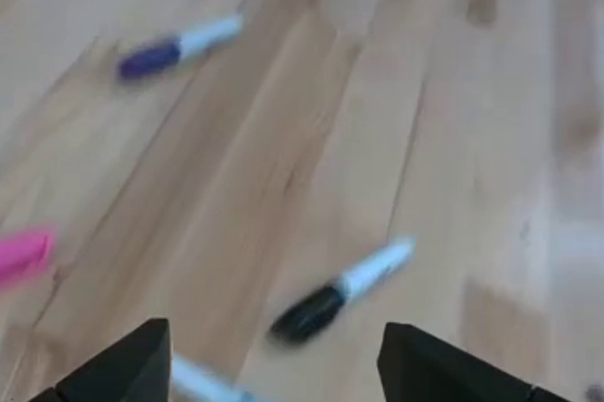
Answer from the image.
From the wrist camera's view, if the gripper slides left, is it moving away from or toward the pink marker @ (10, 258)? Toward
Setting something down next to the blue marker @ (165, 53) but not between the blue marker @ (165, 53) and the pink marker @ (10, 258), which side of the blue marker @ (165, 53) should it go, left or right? Right
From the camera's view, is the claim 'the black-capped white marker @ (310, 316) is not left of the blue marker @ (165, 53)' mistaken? No
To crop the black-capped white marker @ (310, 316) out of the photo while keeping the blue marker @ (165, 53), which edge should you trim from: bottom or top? Bottom
